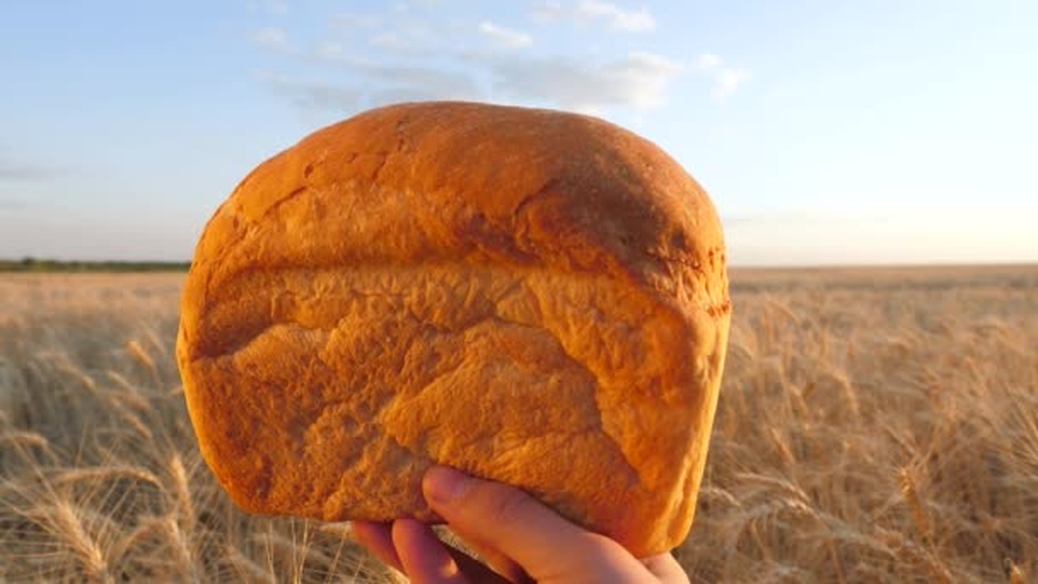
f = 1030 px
Input: Does the spot at x=198, y=287 fall at a range of less than 36 inches from the camera?
1. No 2. Yes
Output: 2. Yes
Input: Could you tell me how far apart the loaf of bread at x=460, y=318 and the spot at x=198, y=287 really are?
1. 2.8 inches 2. 4.5 inches 3. 1.8 inches
Output: 2. 4.5 inches
Input: Give the depth of the loaf of bread relative to the camera.
1. 15.1 inches 2. 66.8 inches 3. 140.6 inches 4. 31.8 inches
Output: 1. 15.1 inches
Input: What distance is there between the spot at x=673, y=287 and the spot at x=485, y=282?
1. 1.2 inches 2. 2.7 inches 3. 4.1 inches 4. 1.8 inches
Output: 2. 2.7 inches
Input: Camera-to-spot at x=673, y=287 range?
1. 14.1 inches 2. 8.4 inches
Output: 1. 14.1 inches
